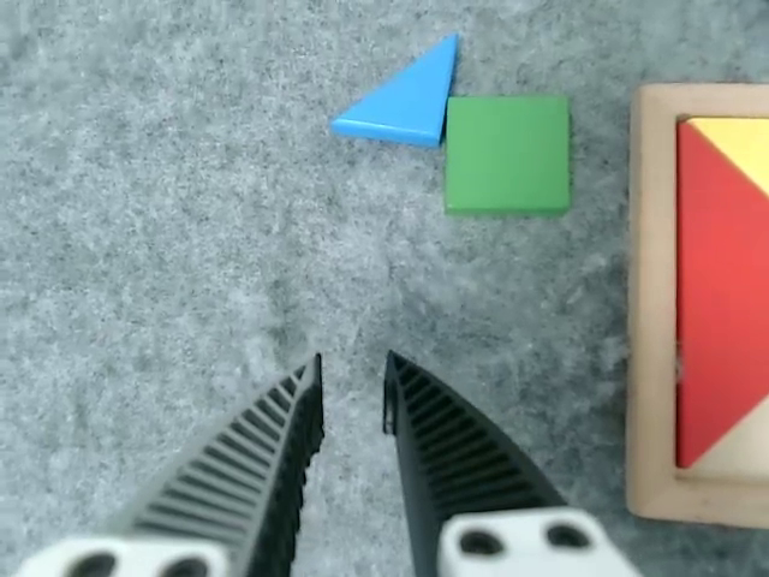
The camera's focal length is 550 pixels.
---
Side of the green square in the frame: right.
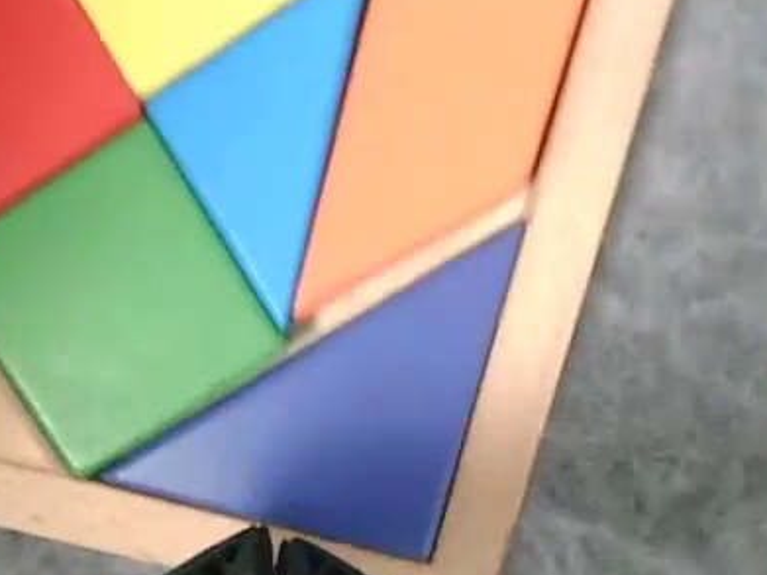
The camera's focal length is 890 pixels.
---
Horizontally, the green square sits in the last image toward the left.
